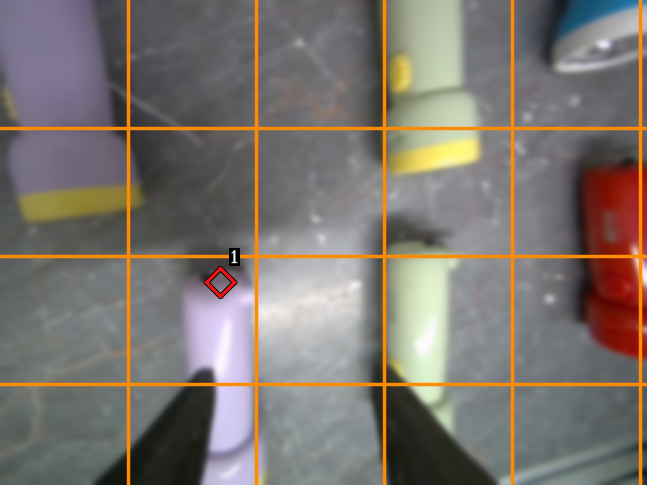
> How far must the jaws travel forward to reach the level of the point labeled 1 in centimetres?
roughly 5.5 cm
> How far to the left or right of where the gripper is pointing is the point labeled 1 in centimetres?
4.0 cm left
